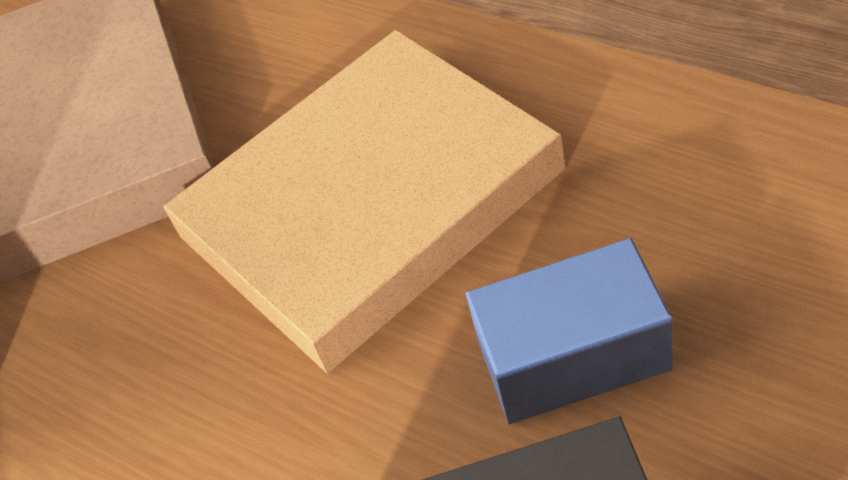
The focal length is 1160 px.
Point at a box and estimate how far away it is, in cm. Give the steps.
Location: (365, 195)
Opposite edges: (241, 293), (483, 85)
Size in the image = √((483 - 241)² + (293 - 85)²) = 319 px
True size ≈ 17.4 cm
Depth = focal length · true size / size in the image = 1160 · 17.4 / 319 = 63.3 cm
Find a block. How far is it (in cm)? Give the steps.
Location: (572, 330)
Opposite edges: (485, 359), (662, 300)
Size in the image = √((662 - 485)² + (359 - 300)²) = 187 px
True size ≈ 8.3 cm
Depth = focal length · true size / size in the image = 1160 · 8.3 / 187 = 51.5 cm
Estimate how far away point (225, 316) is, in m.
0.613
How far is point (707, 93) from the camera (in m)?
0.647
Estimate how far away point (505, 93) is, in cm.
67.5
